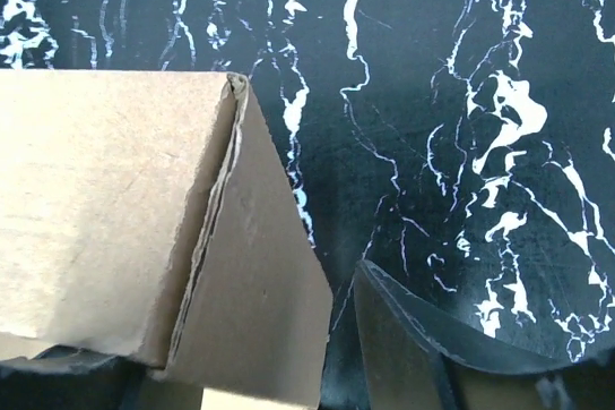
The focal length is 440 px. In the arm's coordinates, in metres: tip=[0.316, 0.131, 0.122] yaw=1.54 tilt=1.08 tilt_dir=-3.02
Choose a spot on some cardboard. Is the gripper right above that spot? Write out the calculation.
Cardboard: pixel (110, 212)
Going straight down, the gripper lands at: (284, 269)
Error right in the picture ≈ -0.013 m
Error up in the picture ≈ 0.008 m
Picture right, in the arm's axes = (cos(yaw), sin(yaw)) = (cos(1.54), sin(1.54)) = (0.031, 1.000)
Picture up, in the arm's axes = (-sin(yaw), cos(yaw)) = (-1.000, 0.031)
Move = error right × picture right + error up × picture up = -0.013 × (0.031, 1.000) + 0.008 × (-1.000, 0.031) = (-0.008, -0.013) m
Target = tip + move = (0.316, 0.131) + (-0.008, -0.013) = (0.308, 0.118) m
Length of the move = √((-0.008)² + (-0.013)²) = 0.015 m
Lined up (within 0.02 m)? 0.015 < 0.02, so yes
